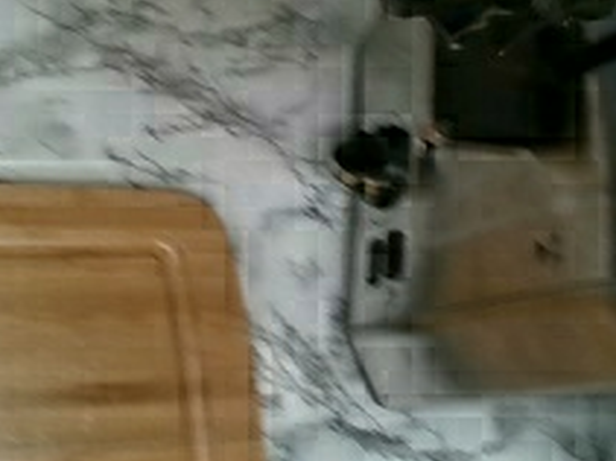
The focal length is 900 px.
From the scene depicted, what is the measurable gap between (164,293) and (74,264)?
0.102 feet

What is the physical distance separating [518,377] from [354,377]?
0.12 metres

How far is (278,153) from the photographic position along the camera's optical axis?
0.35 m

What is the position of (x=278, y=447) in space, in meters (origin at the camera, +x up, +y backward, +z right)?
(-0.078, -0.328, -0.010)

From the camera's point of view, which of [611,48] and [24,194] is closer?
[611,48]

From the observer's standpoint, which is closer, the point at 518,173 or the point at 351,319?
the point at 518,173

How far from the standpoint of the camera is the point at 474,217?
240 millimetres

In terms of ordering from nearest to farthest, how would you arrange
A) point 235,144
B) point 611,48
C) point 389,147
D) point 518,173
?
point 611,48 < point 518,173 < point 389,147 < point 235,144

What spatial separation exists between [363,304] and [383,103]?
0.230ft

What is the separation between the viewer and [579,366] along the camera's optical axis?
0.21 metres

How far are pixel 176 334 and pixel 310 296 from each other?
5.8 cm

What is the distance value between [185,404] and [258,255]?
0.209 ft

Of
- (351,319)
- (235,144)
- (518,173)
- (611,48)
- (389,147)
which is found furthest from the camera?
(235,144)

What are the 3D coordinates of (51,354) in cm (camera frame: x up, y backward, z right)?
(-3.9, -29.0, -8.2)

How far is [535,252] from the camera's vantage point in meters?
0.21

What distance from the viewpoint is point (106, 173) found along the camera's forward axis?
1.064ft

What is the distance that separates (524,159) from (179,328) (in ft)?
0.46

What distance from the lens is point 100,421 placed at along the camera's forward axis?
0.29 meters

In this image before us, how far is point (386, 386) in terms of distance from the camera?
11.85 inches

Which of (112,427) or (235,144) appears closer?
(112,427)

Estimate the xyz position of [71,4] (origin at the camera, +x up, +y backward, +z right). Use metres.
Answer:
(0.083, -0.331, -0.087)

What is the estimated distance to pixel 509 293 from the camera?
0.22 meters

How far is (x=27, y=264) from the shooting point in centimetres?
29.3
